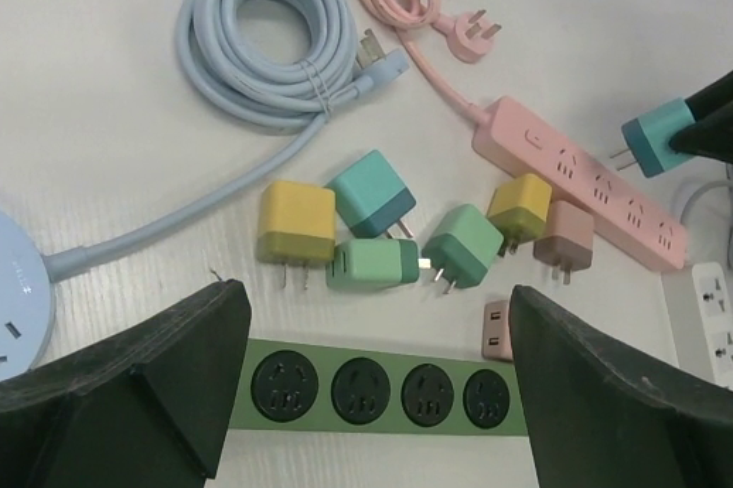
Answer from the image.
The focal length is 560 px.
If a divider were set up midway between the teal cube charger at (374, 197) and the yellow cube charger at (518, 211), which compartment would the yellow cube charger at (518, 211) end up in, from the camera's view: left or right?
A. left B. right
B.
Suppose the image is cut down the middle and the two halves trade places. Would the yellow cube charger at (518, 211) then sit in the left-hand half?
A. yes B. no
A.
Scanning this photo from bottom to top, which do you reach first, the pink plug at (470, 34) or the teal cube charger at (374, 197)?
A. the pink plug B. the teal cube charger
B.
